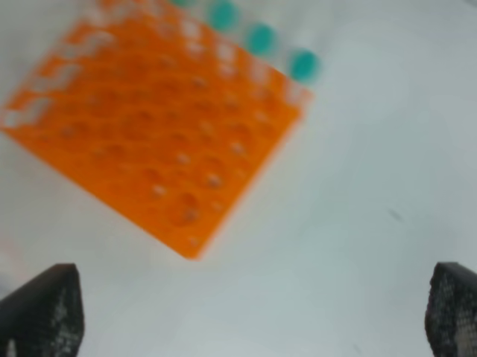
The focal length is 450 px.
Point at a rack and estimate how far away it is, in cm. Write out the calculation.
Location: (149, 141)
Edge pixels: (57, 44), (251, 178)
Span in pixels = sqrt((251 - 57)^2 + (178 - 44)^2) = 236 px
Physical span: about 19.1 cm
Distance from the camera = focal length * physical span / span in pixels = 450 * 19.1 / 236 = 36.4 cm
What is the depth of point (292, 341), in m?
0.39
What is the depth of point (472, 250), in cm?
40.7
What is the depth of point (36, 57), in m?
0.39
